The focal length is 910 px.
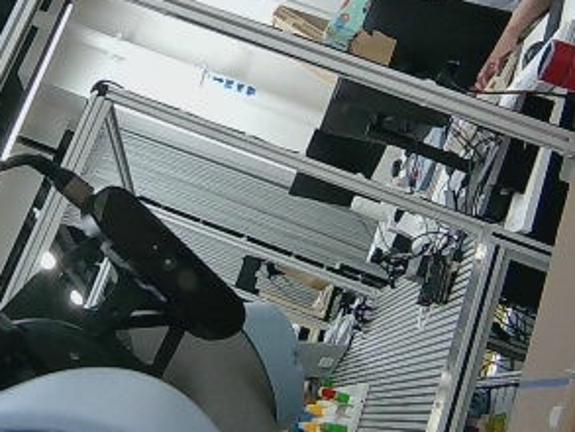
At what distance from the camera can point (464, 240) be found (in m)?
2.249

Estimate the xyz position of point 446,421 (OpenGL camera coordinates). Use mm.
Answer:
(312, -405, -1897)

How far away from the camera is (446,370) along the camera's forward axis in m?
1.985

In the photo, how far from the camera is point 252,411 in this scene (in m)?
0.455

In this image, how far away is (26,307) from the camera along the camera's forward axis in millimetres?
418

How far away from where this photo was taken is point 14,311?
41.6 centimetres

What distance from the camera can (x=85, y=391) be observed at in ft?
0.566

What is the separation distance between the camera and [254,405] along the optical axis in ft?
1.507

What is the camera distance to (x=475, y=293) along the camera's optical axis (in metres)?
1.977

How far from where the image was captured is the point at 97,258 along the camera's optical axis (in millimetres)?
434
